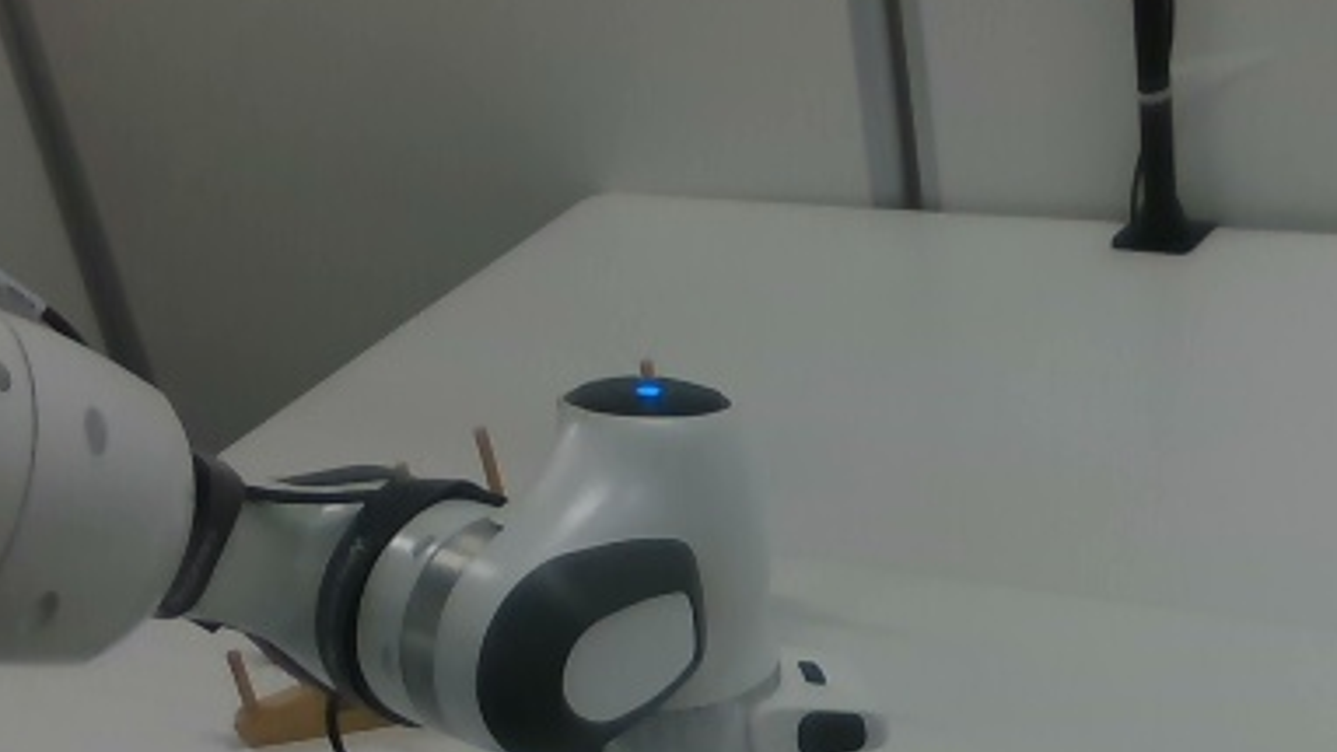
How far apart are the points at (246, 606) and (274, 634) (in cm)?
2.4
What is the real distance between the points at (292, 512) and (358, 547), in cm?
3.1
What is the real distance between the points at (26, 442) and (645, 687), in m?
0.29
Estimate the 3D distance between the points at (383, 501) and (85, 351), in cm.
21.9
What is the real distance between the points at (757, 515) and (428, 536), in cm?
14.2
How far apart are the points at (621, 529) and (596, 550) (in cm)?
1.7
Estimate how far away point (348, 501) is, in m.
0.87
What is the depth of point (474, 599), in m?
0.81
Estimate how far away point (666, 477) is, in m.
0.85
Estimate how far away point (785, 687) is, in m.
0.93
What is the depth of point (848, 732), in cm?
94.0
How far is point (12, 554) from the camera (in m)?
0.62
